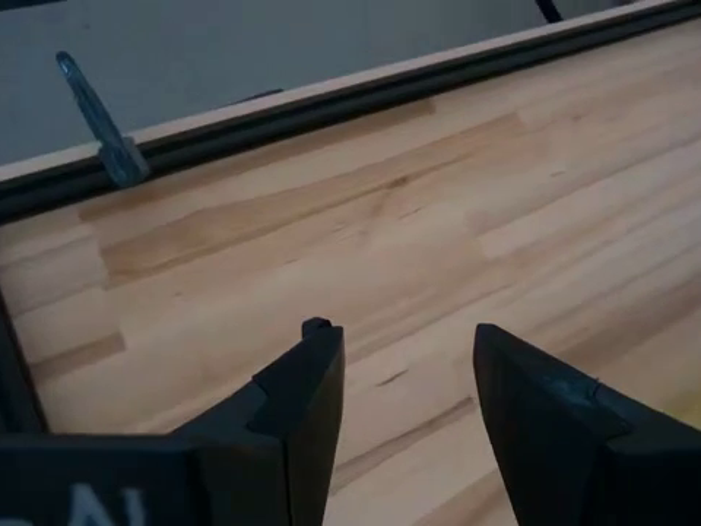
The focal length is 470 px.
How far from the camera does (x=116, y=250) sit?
0.334 meters

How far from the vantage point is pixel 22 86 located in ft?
4.042

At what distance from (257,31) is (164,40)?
0.265 meters

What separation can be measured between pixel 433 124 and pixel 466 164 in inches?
1.80

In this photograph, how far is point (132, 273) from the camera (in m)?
0.332

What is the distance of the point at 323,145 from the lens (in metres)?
0.389

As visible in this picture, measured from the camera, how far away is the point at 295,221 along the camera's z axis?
14.38 inches

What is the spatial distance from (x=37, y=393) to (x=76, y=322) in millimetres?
48

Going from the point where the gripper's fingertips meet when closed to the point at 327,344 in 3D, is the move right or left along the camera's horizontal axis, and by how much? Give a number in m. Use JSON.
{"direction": "left", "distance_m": 0.020}

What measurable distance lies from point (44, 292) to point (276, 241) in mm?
155

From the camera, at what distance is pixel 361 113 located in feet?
1.314

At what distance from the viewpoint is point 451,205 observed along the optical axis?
39.6 cm

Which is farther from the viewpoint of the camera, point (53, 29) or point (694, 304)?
point (53, 29)

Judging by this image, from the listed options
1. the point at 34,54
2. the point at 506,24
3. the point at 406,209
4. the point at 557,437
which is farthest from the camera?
the point at 506,24

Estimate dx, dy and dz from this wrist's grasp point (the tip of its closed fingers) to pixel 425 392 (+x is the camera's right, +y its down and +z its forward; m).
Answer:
(0.040, 0.076, 0.240)

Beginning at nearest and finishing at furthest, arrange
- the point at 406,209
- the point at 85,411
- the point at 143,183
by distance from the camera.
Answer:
the point at 85,411
the point at 143,183
the point at 406,209

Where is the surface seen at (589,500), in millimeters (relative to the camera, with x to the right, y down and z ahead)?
(32, 32, 61)

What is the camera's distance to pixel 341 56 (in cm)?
145.8

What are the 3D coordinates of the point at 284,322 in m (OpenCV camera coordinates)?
(-0.047, 0.043, 0.343)

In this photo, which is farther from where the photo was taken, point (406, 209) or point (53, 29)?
point (53, 29)

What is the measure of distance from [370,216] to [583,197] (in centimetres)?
20.7

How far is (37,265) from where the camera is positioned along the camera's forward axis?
12.65 inches

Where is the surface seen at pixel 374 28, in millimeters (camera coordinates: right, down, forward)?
(79, -753, 1520)

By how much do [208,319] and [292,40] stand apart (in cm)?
131.8

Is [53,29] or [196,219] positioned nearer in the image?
[196,219]

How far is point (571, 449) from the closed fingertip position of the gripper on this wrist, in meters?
0.048

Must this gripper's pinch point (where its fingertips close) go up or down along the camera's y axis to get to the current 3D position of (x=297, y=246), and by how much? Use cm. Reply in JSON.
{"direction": "up", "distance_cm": 3.3}
